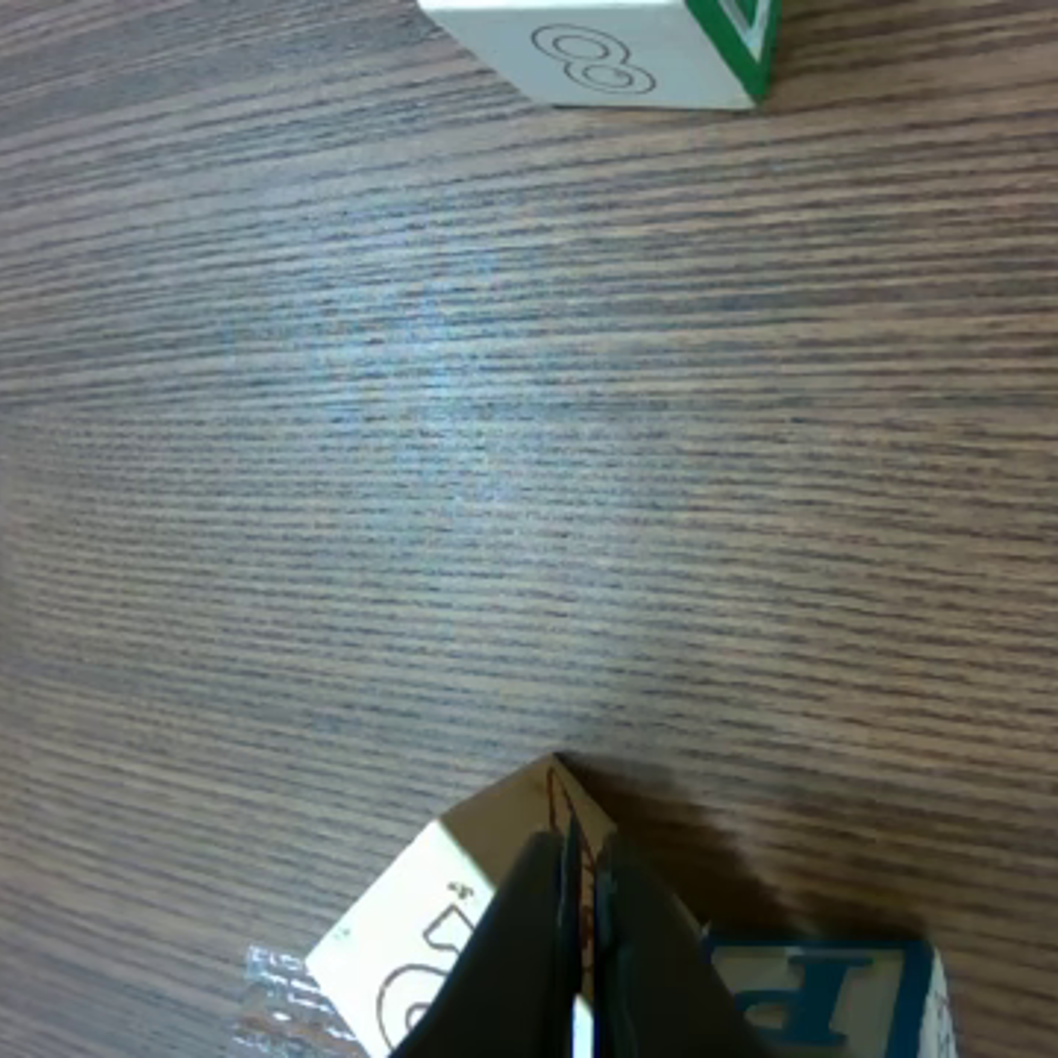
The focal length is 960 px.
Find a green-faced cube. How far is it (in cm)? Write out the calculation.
Position in the image: (589, 54)
Endpoints: (477, 54), (768, 54)
Size in the image = 768 - 477 = 291 px
True size ≈ 3.3 cm
Depth = focal length * true size / size in the image = 960 * 3.3 / 291 = 10.9 cm
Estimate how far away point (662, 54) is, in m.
0.100
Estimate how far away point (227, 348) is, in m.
0.151
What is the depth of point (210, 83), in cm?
15.1
